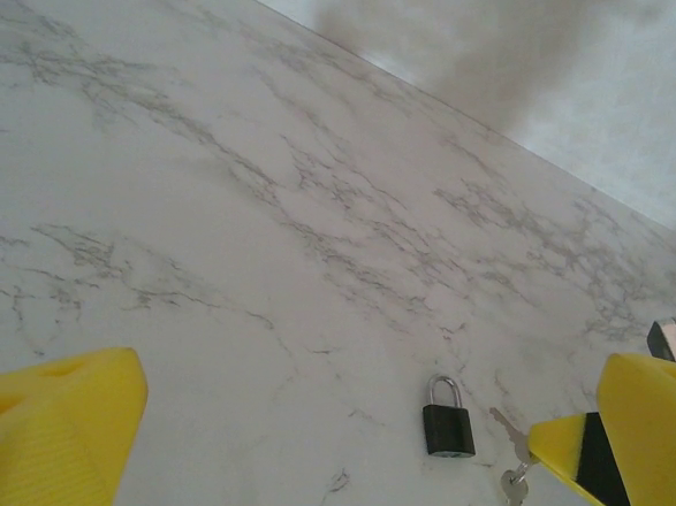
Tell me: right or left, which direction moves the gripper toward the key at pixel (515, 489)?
Right.
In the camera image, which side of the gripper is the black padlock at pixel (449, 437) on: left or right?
Right.
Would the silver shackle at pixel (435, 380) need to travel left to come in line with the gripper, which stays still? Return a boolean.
True
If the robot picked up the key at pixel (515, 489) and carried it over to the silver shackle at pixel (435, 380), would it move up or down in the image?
Up.
